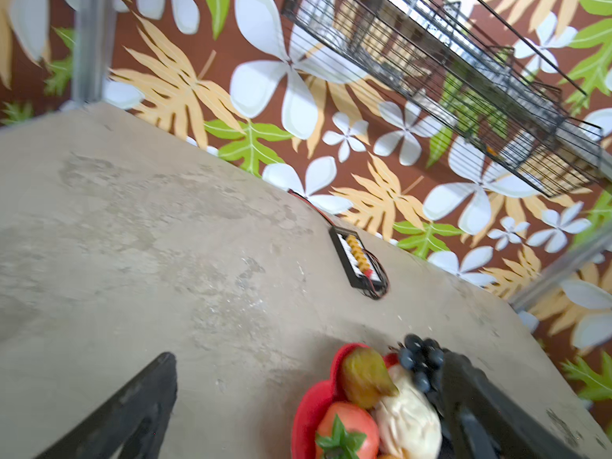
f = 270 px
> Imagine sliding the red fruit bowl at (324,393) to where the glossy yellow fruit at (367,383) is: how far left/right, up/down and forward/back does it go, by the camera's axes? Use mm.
Right 41mm, up 5mm, forward 6mm.
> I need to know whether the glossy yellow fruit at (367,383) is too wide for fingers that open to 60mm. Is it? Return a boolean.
False
